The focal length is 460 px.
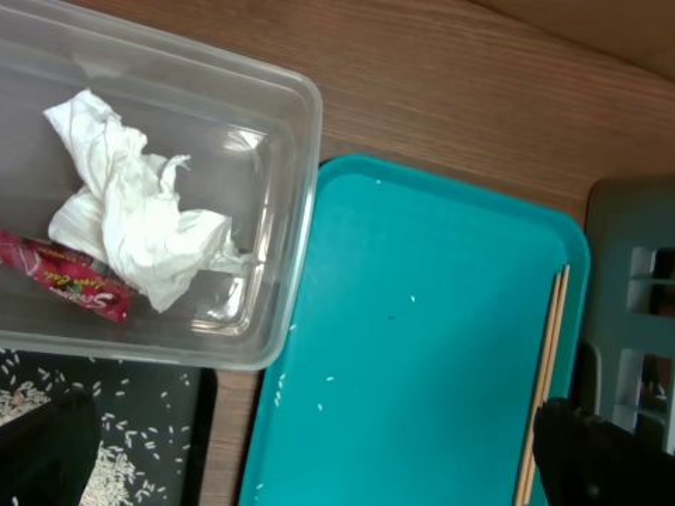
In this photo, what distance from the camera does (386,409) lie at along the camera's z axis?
409mm

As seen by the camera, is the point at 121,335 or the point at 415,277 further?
the point at 415,277

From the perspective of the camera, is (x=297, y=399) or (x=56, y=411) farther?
(x=297, y=399)

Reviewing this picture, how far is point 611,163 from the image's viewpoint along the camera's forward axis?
497 mm

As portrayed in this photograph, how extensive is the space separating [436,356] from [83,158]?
331 millimetres

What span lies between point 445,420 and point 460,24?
0.376m

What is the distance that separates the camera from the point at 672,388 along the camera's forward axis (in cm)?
38.6

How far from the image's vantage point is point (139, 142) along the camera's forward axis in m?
0.313

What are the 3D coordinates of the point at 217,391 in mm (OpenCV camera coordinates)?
(-97, 112, 364)

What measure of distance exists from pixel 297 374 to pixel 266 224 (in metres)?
0.129

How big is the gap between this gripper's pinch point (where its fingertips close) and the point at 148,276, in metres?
0.243

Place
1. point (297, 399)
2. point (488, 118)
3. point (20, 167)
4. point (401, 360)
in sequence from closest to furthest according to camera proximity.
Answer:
point (20, 167), point (297, 399), point (401, 360), point (488, 118)

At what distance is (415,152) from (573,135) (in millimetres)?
185

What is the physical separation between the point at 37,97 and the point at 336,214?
9.57 inches

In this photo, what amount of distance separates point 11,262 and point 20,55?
14.8cm

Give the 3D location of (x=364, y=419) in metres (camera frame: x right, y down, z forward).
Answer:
(0.024, 0.147, 0.402)

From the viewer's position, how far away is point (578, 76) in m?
0.484

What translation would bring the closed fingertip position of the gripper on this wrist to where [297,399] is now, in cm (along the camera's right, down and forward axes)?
(-3.0, 9.0, 28.9)

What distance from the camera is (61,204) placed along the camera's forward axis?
1.068ft

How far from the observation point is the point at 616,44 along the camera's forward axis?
477 mm

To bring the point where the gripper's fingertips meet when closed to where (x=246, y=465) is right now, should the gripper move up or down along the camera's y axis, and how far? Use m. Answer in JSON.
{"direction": "down", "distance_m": 0.137}

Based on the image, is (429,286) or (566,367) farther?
(566,367)

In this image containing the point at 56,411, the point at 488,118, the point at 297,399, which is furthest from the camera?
the point at 488,118

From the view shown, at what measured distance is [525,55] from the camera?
0.463 m

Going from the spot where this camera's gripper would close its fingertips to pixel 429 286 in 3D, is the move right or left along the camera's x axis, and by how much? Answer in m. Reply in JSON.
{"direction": "right", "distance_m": 0.088}

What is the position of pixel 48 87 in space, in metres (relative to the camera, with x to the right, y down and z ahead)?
(-0.212, -0.121, 0.324)

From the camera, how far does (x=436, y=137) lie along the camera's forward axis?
431mm
